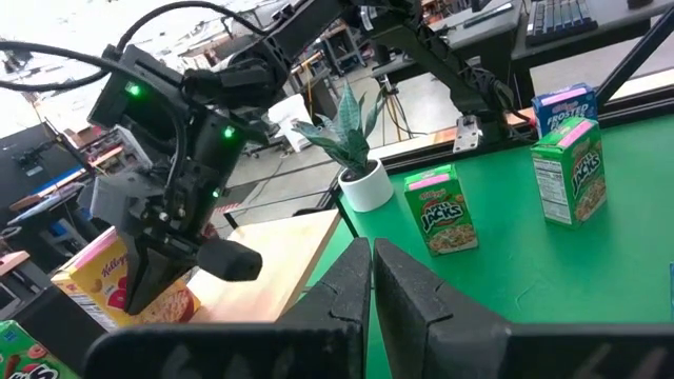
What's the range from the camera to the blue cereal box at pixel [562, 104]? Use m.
0.494
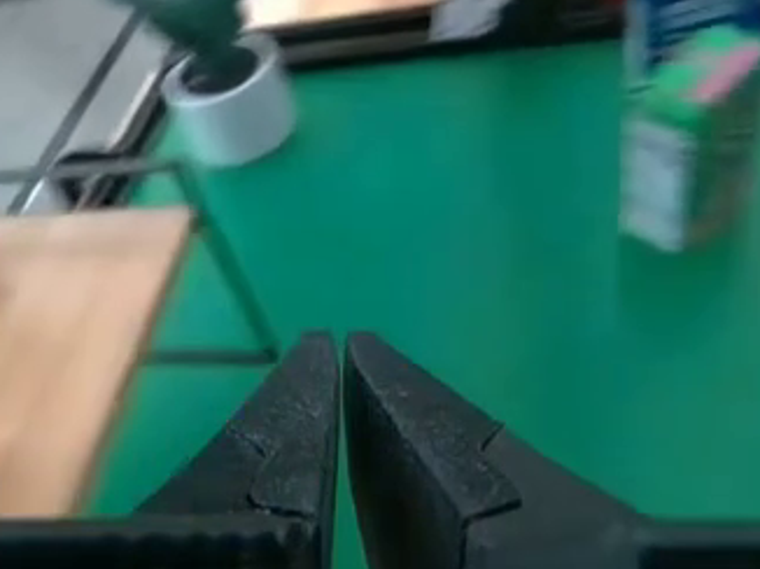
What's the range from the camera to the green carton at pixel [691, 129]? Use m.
0.401
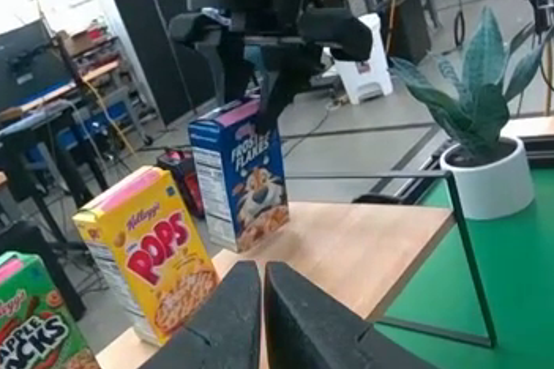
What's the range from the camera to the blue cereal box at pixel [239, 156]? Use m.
0.443
